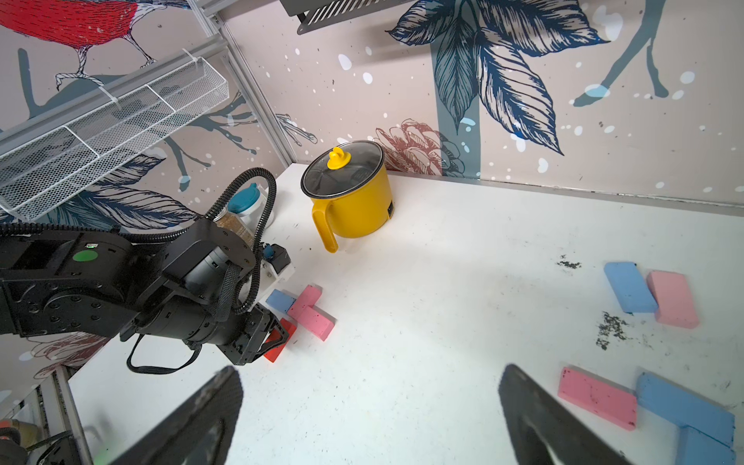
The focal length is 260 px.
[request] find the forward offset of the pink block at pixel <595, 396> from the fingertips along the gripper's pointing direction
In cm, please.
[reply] About 10.9 cm, forward only.
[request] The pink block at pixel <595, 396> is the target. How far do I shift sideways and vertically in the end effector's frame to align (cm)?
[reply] Aligning the claw with the pink block at pixel <595, 396> in the gripper's frame takes 23.1 cm to the right and 17.6 cm down.
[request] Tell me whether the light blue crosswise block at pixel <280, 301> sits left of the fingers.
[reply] yes
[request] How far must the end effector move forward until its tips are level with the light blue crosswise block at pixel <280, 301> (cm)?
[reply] About 31.3 cm.
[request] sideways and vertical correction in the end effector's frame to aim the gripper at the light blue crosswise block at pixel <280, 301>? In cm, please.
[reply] Move 16.9 cm to the left and 23.8 cm down.
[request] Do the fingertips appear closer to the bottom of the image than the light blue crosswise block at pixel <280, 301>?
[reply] Yes.
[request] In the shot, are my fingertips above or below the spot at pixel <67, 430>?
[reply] In the shot, the fingertips are above the spot at pixel <67, 430>.
